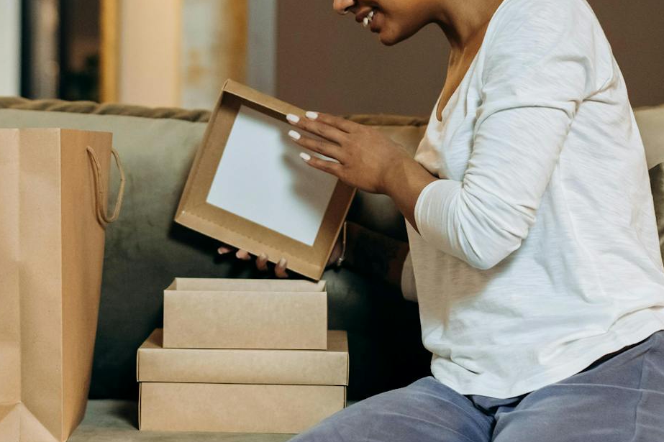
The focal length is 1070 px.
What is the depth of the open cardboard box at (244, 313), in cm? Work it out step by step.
Edges: (162, 313), (327, 315)
True size ≈ 24.1 cm
Apparent size = √((327 − 162)² + (315 − 313)²) = 165 px
Distance from the camera = focal length × true size / apparent size = 1070 × 24.1 / 165 = 156.3 cm
